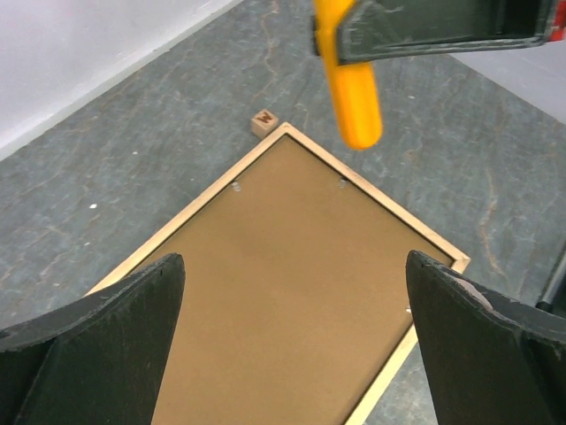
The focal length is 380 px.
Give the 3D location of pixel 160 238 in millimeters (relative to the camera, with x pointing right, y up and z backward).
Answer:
(-157, -33, -497)

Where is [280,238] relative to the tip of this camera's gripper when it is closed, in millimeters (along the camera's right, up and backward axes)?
(-7, -16, -367)

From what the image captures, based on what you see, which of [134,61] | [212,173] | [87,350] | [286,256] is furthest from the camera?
[134,61]

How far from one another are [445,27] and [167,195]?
18.16 inches

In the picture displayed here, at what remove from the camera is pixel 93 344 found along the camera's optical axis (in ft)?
0.278

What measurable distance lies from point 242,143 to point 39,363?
540 millimetres

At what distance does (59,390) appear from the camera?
0.073 m

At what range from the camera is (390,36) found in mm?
138

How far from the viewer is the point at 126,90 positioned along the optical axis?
62.2 cm

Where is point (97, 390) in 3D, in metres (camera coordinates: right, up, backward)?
(-0.041, -0.040, -0.087)

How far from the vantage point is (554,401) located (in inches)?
2.41

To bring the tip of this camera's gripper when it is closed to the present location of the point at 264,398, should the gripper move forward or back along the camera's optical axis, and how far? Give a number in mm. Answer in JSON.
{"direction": "forward", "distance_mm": 279}

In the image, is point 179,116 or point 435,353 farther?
point 179,116

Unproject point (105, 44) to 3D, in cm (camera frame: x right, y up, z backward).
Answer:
(-27.5, 26.0, -60.1)

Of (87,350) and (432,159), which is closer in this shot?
(87,350)

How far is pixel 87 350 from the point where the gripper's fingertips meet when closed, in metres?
0.082

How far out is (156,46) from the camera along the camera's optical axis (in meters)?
0.663

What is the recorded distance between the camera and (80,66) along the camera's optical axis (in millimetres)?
592

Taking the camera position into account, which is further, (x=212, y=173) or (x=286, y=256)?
(x=212, y=173)

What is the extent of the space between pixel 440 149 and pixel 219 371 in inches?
18.54

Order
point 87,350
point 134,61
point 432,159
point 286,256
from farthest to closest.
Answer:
point 134,61 > point 432,159 > point 286,256 > point 87,350

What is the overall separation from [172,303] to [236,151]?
1.524 ft

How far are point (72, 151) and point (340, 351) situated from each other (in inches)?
18.32

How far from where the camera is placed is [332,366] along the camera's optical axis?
0.448 m

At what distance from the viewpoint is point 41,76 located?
1.820ft

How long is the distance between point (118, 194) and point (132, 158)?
2.42 inches

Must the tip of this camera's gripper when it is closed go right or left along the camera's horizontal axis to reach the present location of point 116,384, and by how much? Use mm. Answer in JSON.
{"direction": "left", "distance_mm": 45}
